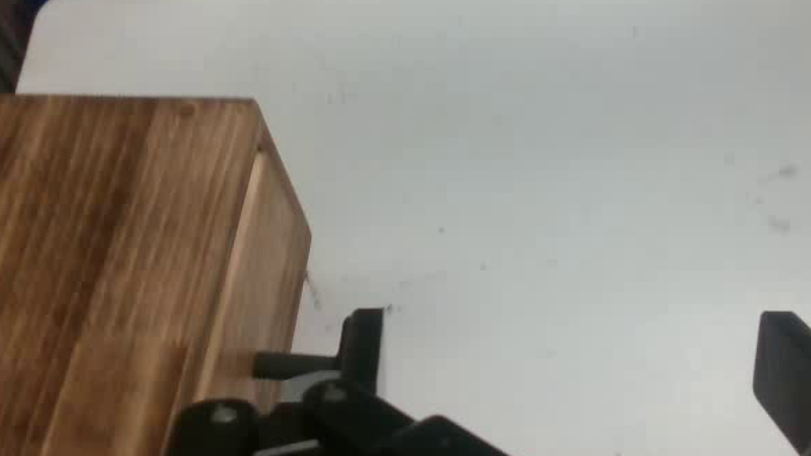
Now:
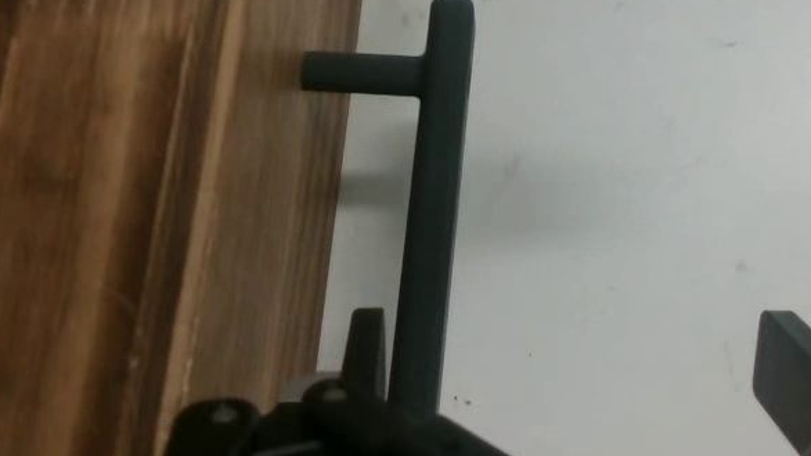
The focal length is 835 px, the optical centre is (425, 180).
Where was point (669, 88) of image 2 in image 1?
[508, 380]
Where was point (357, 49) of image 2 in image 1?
[292, 348]
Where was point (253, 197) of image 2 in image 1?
hidden
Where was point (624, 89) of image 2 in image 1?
[479, 381]
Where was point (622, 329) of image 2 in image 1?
out of view
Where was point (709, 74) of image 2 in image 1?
[535, 371]
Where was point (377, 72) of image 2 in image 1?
[304, 366]
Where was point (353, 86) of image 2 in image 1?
[288, 376]
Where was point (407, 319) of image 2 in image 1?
out of view
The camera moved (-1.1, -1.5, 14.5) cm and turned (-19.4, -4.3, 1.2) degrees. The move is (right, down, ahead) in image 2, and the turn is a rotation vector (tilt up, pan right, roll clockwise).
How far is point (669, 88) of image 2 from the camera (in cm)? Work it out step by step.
Match in image 1: (508, 380)
Lens distortion: small
Without the rotation = (508, 380) rotated by (19.4, 4.3, -1.2) degrees = (571, 91)
Disparity in x = 571 - 669 = -98 px
Pixels from centre = 571 - 425 = 146 px
Depth = (focal length · move right - pixels from centre · move ahead) / disparity = (835 · (-1.1) - 146 · 14.5) / (-98) = (-918.5 - 2117) / (-98) = -3035.5 / (-98) = 31.0 cm
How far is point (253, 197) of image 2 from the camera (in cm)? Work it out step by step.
Match in image 1: hidden, so can't triangulate
Depth by eye ≈ 23.8 cm
